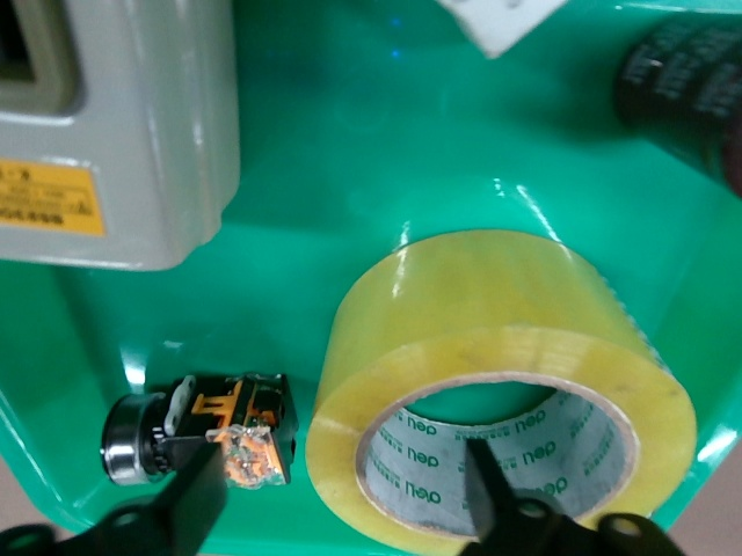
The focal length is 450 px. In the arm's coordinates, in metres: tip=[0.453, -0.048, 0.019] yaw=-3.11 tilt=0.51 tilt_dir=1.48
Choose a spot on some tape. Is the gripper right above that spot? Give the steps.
Tape: pixel (488, 306)
Where the gripper would land: (346, 452)
Offset right in the picture ≈ 0.041 m
Offset up in the picture ≈ 0.076 m
Picture right, in the arm's axes = (cos(yaw), sin(yaw)) = (cos(-3.11), sin(-3.11)) = (-1.000, -0.032)
Picture up, in the arm's axes = (-sin(yaw), cos(yaw)) = (0.032, -1.000)
Move = offset right × picture right + offset up × picture up = 0.041 × (-1.000, -0.032) + 0.076 × (0.032, -1.000) = (-0.039, -0.077) m
New position = tip + move = (0.453, -0.048) + (-0.039, -0.077) = (0.414, -0.125) m
Length of the move = √((-0.039)² + (-0.077)²) = 0.086 m
Lined up (within 0.02 m)? 0.086 ≥ 0.02, so no
